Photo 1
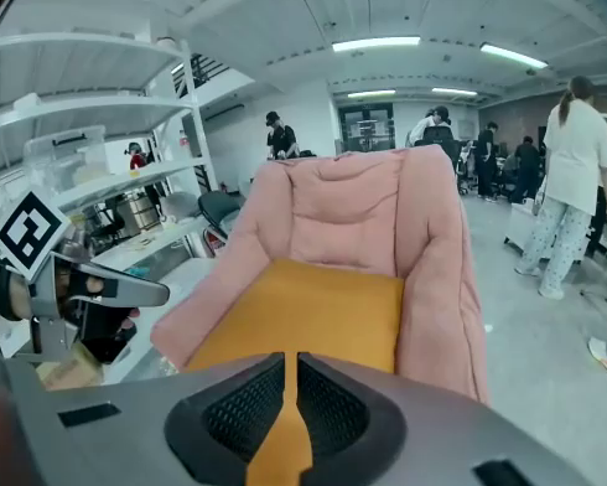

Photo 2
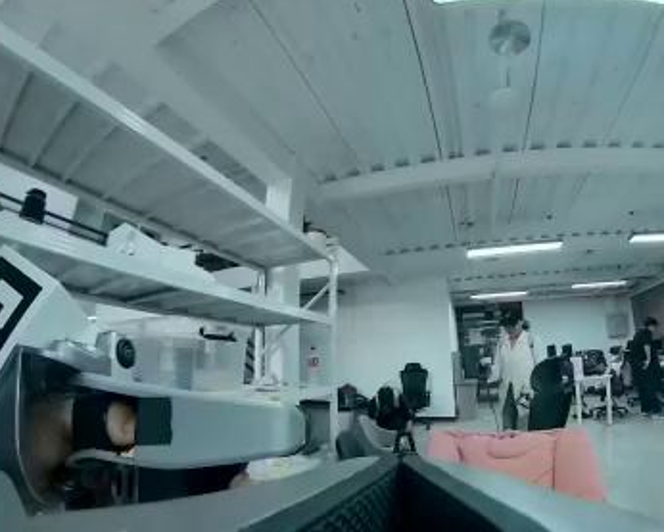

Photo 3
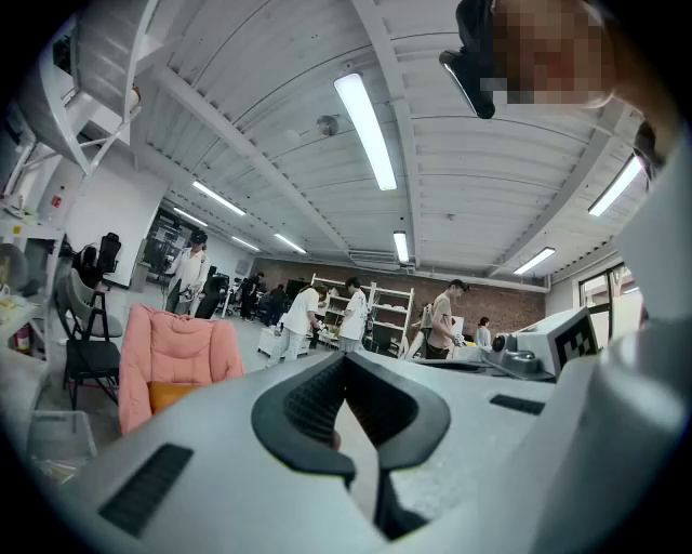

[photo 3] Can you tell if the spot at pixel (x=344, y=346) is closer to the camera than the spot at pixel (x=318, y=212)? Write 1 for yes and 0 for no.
1

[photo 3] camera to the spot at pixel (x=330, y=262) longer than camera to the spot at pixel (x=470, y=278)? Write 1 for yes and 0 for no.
1

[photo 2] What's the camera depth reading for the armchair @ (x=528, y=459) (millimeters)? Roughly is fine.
About 741 mm

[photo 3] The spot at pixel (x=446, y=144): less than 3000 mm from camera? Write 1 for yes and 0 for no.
1

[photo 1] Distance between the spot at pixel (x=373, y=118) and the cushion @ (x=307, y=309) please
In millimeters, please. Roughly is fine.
About 6199 mm

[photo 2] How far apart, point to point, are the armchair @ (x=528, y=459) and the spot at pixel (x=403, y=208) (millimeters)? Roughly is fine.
About 2913 mm

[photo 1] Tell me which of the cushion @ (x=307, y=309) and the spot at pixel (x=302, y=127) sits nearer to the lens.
The cushion @ (x=307, y=309)

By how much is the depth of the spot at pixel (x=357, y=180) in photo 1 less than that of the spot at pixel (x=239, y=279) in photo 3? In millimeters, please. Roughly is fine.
4148 mm

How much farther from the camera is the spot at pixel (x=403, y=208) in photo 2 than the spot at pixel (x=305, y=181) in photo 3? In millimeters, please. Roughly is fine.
897 mm

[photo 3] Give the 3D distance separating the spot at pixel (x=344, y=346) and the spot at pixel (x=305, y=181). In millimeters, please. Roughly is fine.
About 2562 mm

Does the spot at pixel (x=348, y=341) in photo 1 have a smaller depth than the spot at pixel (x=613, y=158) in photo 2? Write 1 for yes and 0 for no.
1

